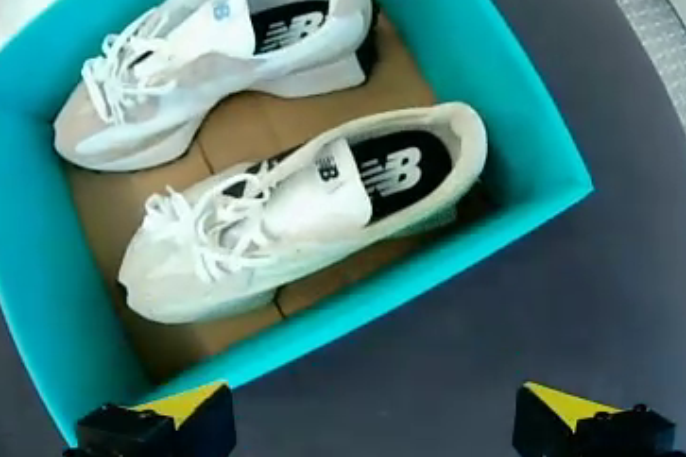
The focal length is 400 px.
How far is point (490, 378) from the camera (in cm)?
34.9
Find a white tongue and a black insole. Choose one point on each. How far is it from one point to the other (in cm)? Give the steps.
White tongue: pixel (322, 201), depth ≈ 22.4 cm
Black insole: pixel (407, 163), depth ≈ 29.2 cm
Difference in the image plane ≈ 6.5 cm
Depth difference = 29.2 - 22.4 = 6.8 cm
Total distance = √(difference in the image plane² + depth difference²) = √(6.5² + 6.8²) = 9.4 cm
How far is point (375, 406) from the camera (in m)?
0.337
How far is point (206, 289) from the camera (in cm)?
24.9
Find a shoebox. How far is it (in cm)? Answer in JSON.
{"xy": [57, 223], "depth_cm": 26.2}
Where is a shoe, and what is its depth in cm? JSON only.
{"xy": [212, 252], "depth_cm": 22.9}
